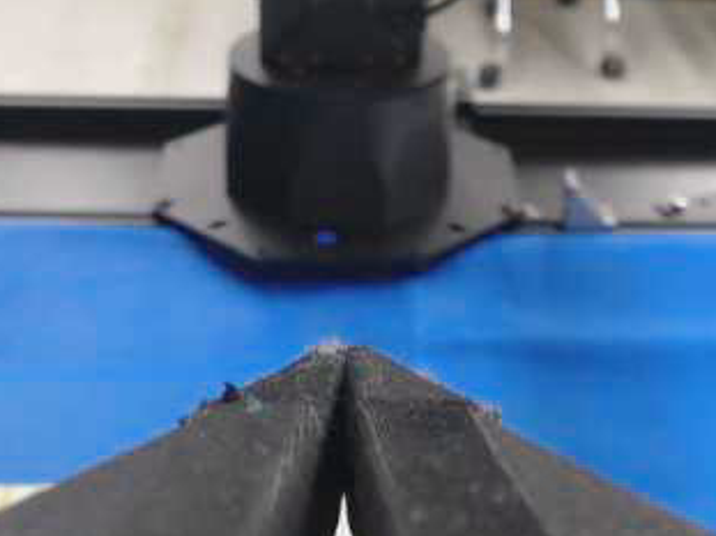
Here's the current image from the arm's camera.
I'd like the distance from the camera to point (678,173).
~92.0 centimetres.

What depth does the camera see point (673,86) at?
~332.2 centimetres.

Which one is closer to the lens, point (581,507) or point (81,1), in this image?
Point (581,507).

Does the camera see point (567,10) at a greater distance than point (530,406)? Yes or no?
Yes.

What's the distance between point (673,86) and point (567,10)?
~52.7 centimetres.

